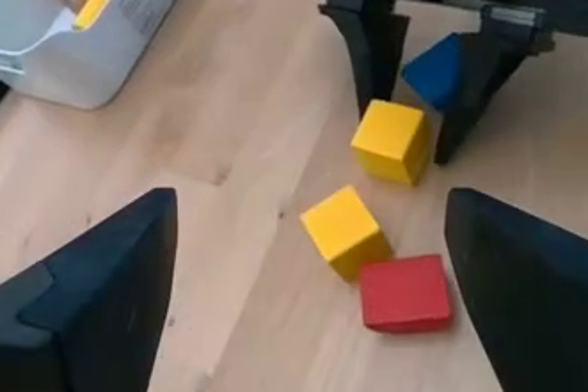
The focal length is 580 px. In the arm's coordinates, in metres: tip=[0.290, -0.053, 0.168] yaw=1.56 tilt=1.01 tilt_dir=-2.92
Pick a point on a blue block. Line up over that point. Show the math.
Blue block: at (434, 75)
Where the gripper would land: (424, 391)
Error right in the picture: about 0.033 m
Error up in the picture: about 0.150 m
Picture right, in the arm's axes = (cos(yaw), sin(yaw)) = (cos(1.56), sin(1.56)) = (0.011, 1.000)
Picture up, in the arm's axes = (-sin(yaw), cos(yaw)) = (-1.000, 0.011)
Move = error right * picture right + error up * picture up = 0.033 * (0.011, 1.000) + 0.150 * (-1.000, 0.011) = (-0.150, 0.035) m
Goal = tip + move = (0.290, -0.053) + (-0.150, 0.035) = (0.140, -0.018) m
Distance to move = sqrt((-0.150)^2 + 0.035^2) = 0.154 m
Lined up to begin with (within 0.02 m)? 0.154 >= 0.02, so no
